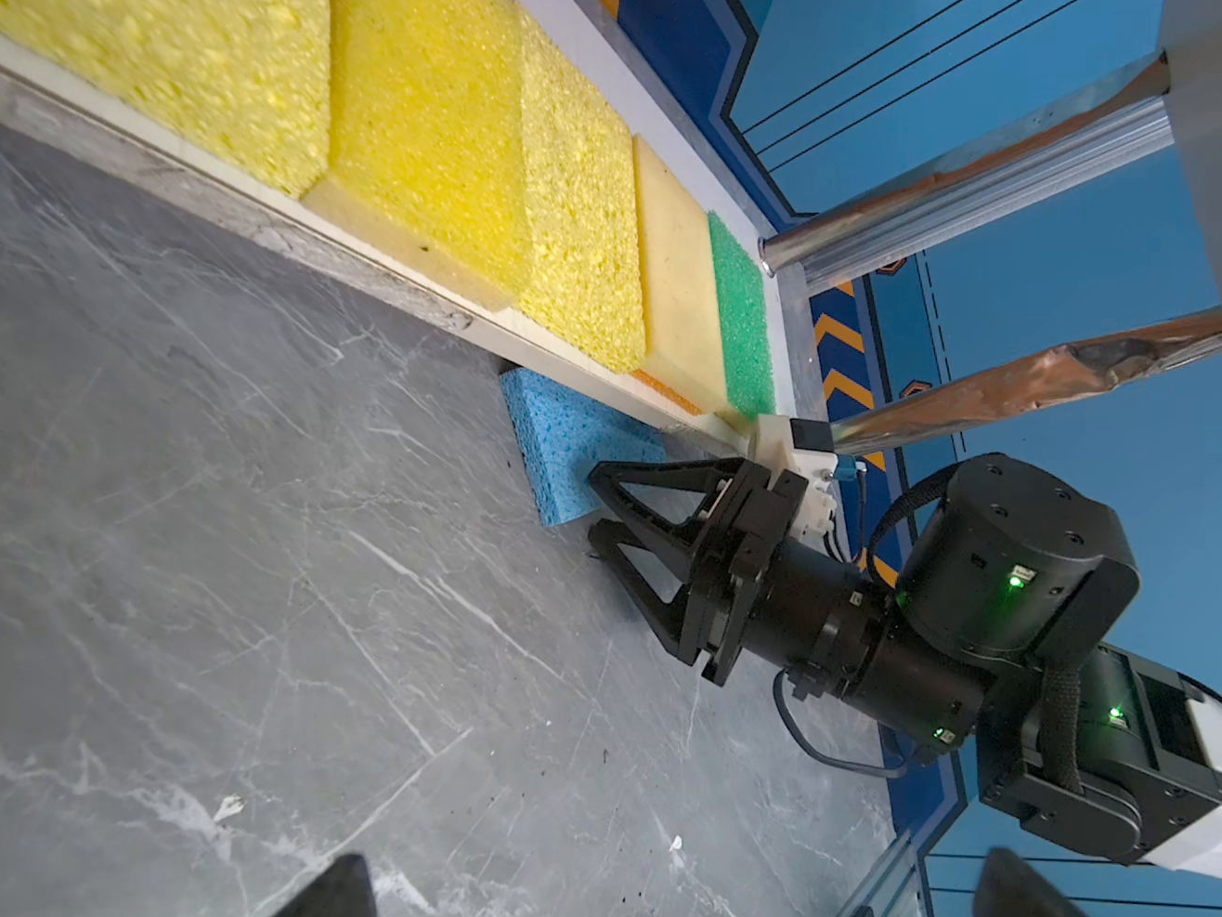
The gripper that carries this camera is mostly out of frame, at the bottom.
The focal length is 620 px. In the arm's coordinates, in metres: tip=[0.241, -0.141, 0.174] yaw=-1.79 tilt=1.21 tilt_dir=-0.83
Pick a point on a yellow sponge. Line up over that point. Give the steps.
Yellow sponge: at (214, 56)
Where the gripper would land: (178, 862)
Error right in the image ≈ -0.069 m, ignoring height (the point only appears right of the landing spot because of the viewpoint)
Error up in the image ≈ 0.158 m
Image right, in the arm's axes = (cos(yaw), sin(yaw)) = (cos(-1.79), sin(-1.79)) = (-0.217, -0.976)
Image up, in the arm's axes = (-sin(yaw), cos(yaw)) = (0.976, -0.217)
Move = error right * image right + error up * image up = -0.069 * (-0.217, -0.976) + 0.158 * (0.976, -0.217) = (0.169, 0.033) m
Goal = tip + move = (0.241, -0.141) + (0.169, 0.033) = (0.410, -0.108) m
Distance to move = sqrt(0.169^2 + 0.033^2) = 0.172 m
Lined up before moving (within 0.02 m)? 0.172 >= 0.02, so no
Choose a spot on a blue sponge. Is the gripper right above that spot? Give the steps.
Blue sponge: at (573, 431)
Where the gripper would land: (178, 862)
Error right in the image ≈ 0.125 m
Error up in the image ≈ 0.189 m
Image right, in the arm's axes = (cos(yaw), sin(yaw)) = (cos(-1.79), sin(-1.79)) = (-0.217, -0.976)
Image up, in the arm's axes = (-sin(yaw), cos(yaw)) = (0.976, -0.217)
Move = error right * image right + error up * image up = 0.125 * (-0.217, -0.976) + 0.189 * (0.976, -0.217) = (0.157, -0.163) m
Goal = tip + move = (0.241, -0.141) + (0.157, -0.163) = (0.398, -0.304) m
Distance to move = sqrt(0.157^2 + (-0.163)^2) = 0.226 m
Lined up (within 0.02 m)? 0.226 >= 0.02, so no
